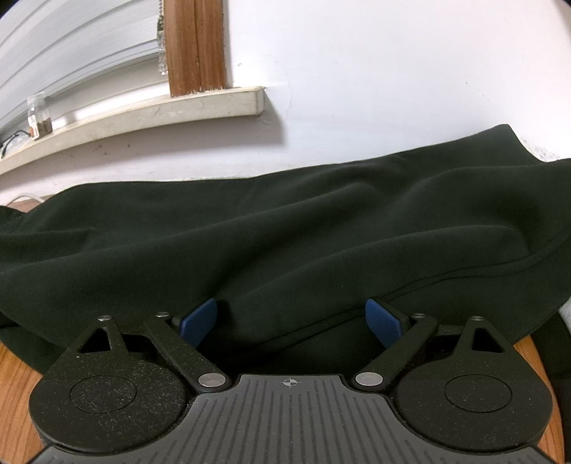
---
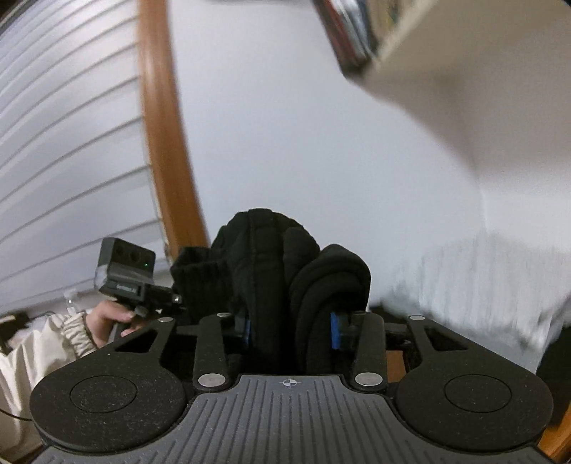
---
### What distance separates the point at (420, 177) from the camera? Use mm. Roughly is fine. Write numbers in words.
five hundred eighty-eight millimetres

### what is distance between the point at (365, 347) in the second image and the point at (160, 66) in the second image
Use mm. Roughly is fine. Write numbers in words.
six hundred seventy-two millimetres

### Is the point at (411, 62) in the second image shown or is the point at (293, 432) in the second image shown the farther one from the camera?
the point at (411, 62) in the second image shown

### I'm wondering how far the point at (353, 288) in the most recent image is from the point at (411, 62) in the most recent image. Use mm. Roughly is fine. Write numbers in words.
four hundred seventy-three millimetres

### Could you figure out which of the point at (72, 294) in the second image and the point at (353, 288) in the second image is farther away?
the point at (72, 294) in the second image

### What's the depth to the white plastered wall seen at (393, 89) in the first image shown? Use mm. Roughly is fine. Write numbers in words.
two hundred forty-five millimetres

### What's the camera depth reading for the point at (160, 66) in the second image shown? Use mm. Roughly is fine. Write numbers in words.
four hundred fifty-two millimetres

